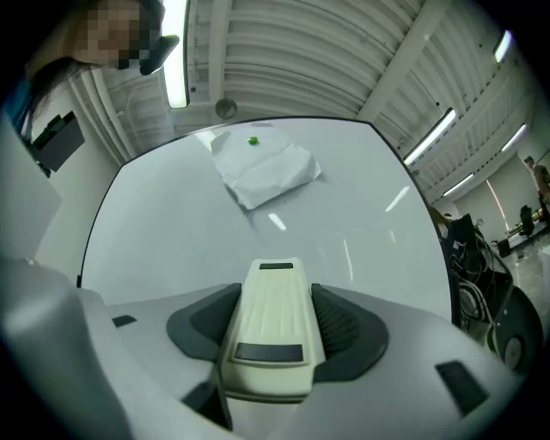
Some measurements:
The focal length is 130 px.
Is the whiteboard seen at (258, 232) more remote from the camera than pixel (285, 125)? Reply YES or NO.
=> NO
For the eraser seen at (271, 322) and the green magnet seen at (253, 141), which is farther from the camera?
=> The green magnet is deeper.
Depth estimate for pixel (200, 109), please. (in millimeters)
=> It's roughly 965 mm from the lens.
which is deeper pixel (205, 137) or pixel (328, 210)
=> That would be pixel (205, 137).
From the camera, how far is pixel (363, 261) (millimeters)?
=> Its depth is about 176 mm.
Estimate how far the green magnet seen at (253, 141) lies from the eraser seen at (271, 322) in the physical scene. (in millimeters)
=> roughly 374 mm
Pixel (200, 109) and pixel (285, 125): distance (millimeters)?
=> About 1279 mm.
